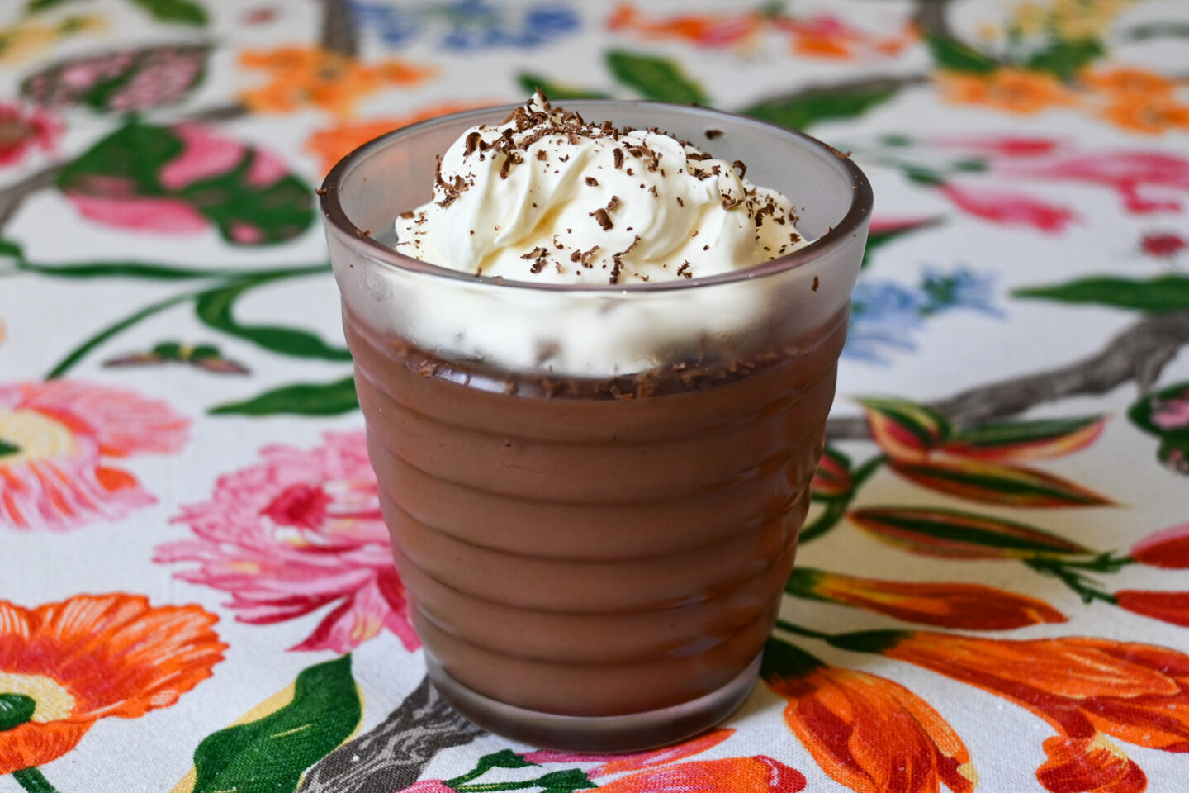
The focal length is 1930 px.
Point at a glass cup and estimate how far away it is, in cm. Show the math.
Position in the image: (594, 443)
Endpoints: (580, 748), (613, 102)
Size in the image = √((613 - 580)² + (748 - 102)²) = 647 px
Physical size ≈ 10.1 cm
Depth = focal length · physical size / size in the image = 1930 · 10.1 / 647 = 30.1 cm
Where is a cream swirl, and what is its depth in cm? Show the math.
Position in the image: (592, 207)
Endpoints: (403, 214), (792, 218)
Size in the image = √((792 - 403)² + (218 - 214)²) = 389 px
Physical size ≈ 6.0 cm
Depth = focal length · physical size / size in the image = 1930 · 6.0 / 389 = 29.8 cm
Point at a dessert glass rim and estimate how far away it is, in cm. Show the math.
Position in the image: (670, 284)
Endpoints: (322, 208), (869, 208)
Size in the image = 869 - 322 = 547 px
Physical size ≈ 8.4 cm
Depth = focal length · physical size / size in the image = 1930 · 8.4 / 547 = 29.6 cm
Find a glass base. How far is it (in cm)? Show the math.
Position in the image: (597, 725)
Endpoints: (454, 709), (730, 714)
Size in the image = √((730 - 454)² + (714 - 709)²) = 276 px
Physical size ≈ 4.6 cm
Depth = focal length · physical size / size in the image = 1930 · 4.6 / 276 = 32.2 cm
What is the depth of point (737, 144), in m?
0.337
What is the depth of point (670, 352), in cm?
28.2
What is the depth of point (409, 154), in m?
0.328
